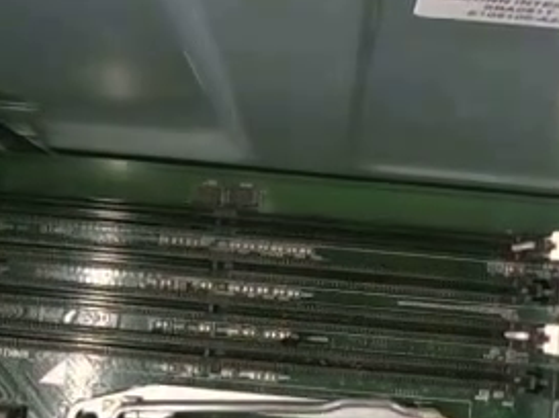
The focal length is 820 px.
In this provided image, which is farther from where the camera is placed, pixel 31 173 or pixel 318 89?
pixel 31 173

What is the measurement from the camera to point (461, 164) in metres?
0.180

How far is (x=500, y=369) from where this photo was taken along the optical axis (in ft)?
0.611

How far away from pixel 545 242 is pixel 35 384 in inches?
4.84

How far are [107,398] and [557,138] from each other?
4.59 inches

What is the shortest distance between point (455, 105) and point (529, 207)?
68 millimetres

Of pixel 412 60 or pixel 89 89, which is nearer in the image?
pixel 412 60

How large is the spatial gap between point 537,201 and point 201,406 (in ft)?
0.305

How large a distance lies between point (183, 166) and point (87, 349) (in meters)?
0.049

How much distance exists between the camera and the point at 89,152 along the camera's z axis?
0.201 m

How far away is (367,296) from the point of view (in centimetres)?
19.1

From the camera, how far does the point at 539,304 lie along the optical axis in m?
0.183

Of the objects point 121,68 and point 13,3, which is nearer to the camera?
point 13,3

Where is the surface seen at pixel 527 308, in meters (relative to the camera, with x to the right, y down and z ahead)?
(0.057, 0.023, 0.184)

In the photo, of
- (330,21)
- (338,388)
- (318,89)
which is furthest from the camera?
(338,388)

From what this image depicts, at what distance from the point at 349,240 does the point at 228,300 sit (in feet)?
0.104

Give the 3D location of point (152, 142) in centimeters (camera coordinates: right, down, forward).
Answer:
(-3.0, -1.5, 19.4)

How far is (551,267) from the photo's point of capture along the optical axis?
0.594ft

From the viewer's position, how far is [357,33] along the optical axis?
0.342 feet

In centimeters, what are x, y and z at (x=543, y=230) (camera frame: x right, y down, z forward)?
(6.3, 0.5, 19.0)

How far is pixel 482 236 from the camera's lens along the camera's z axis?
0.190 metres

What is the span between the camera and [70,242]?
0.195 metres

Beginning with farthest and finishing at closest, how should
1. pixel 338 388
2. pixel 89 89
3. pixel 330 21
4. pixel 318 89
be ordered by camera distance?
pixel 338 388 > pixel 89 89 > pixel 318 89 > pixel 330 21
